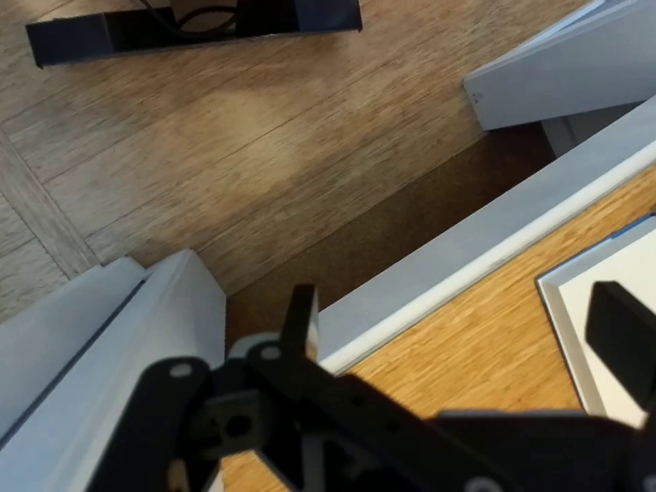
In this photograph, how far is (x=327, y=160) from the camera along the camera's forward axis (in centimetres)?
119.2

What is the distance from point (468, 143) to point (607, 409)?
33.92 inches

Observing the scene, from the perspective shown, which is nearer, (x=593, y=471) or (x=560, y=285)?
(x=593, y=471)

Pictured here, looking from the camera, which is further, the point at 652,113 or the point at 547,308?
the point at 652,113

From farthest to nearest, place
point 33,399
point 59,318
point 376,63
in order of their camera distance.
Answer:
1. point 376,63
2. point 59,318
3. point 33,399

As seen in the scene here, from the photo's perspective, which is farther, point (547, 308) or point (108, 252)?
point (108, 252)

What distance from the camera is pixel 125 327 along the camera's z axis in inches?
21.60

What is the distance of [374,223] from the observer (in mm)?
1231

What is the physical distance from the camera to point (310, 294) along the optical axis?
14.6cm

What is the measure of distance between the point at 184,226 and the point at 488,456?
1.126 meters

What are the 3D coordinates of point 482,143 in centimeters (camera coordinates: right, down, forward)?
(39.5, -26.0, 125.7)

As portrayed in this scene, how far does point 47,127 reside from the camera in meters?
1.078

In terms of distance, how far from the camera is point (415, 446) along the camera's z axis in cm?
7.8

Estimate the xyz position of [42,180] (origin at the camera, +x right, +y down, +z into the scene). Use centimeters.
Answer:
(-59.6, -13.8, 108.9)

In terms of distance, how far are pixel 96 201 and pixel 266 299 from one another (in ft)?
1.405

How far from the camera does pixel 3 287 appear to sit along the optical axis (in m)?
1.102

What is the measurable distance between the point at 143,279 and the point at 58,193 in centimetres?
27.2

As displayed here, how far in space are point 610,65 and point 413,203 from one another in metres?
0.550

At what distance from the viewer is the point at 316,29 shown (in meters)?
1.046

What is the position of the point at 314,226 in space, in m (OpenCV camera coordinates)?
(-0.031, -0.047, 1.205)

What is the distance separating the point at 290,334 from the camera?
12.9cm

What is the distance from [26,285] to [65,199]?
0.663 ft

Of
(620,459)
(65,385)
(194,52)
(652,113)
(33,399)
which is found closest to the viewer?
(620,459)
